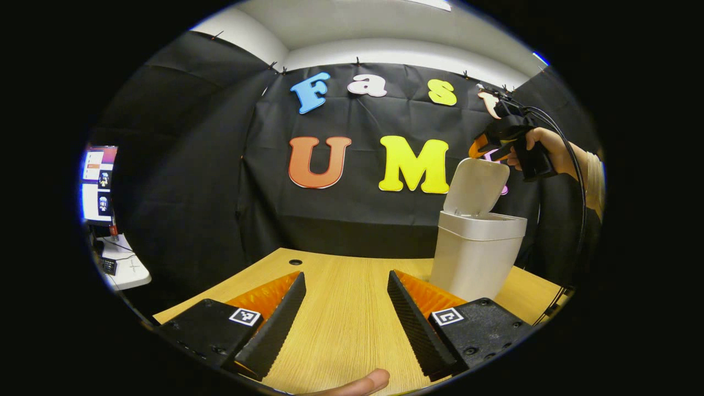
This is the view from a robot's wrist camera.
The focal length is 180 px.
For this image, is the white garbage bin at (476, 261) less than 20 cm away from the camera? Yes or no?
no
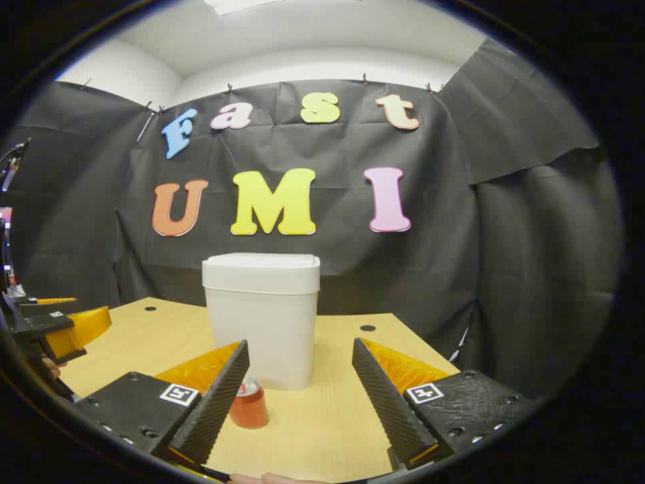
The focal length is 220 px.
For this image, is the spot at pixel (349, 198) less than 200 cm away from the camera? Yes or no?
yes
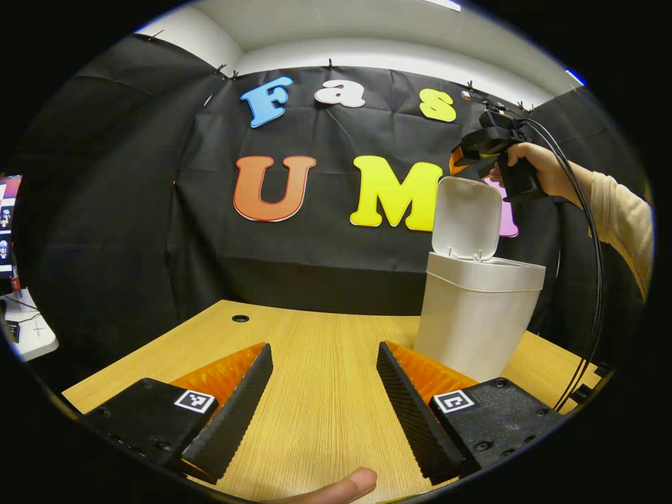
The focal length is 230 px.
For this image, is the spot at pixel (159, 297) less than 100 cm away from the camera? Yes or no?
yes
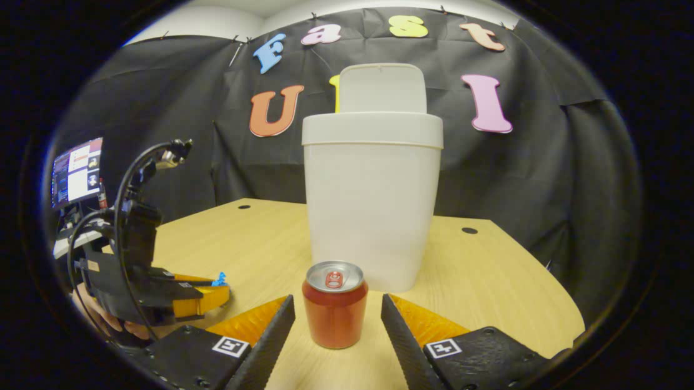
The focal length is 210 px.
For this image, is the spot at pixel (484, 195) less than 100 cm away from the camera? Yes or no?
yes
